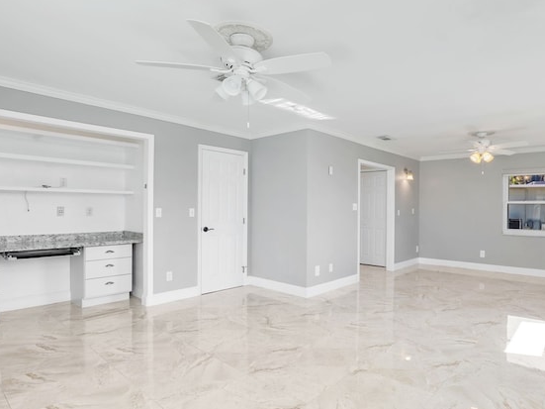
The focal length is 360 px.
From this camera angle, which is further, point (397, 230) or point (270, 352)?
point (397, 230)

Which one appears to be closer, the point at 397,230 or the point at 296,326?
the point at 296,326

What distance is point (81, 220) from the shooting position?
481 centimetres

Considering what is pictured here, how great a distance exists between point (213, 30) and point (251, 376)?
2.31 meters

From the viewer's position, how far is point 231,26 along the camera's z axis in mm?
2246

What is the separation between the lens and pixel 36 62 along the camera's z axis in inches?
120

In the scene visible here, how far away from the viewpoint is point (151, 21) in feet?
7.54

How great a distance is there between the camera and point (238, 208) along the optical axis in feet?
18.2

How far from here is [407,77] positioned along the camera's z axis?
313cm

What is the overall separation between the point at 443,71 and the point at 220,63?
6.12 ft

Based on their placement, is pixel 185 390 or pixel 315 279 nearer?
pixel 185 390

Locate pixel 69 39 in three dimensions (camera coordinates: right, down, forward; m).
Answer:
(-1.42, -1.16, 2.60)

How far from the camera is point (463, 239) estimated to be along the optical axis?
284 inches

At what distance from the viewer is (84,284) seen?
4.32m

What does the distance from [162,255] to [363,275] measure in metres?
3.55

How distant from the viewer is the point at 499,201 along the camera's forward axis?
267 inches

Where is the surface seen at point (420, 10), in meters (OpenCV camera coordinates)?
(0.87, -1.13, 2.07)

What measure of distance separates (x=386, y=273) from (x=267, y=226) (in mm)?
2679

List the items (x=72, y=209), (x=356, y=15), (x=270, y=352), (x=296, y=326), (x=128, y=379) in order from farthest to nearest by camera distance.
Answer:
(x=72, y=209), (x=296, y=326), (x=270, y=352), (x=128, y=379), (x=356, y=15)

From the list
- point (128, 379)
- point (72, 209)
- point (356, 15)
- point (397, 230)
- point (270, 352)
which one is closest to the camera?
point (356, 15)

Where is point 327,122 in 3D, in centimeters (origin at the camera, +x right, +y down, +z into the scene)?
(75, -111, 480)

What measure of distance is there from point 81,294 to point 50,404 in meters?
2.26

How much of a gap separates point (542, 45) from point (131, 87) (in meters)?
3.49
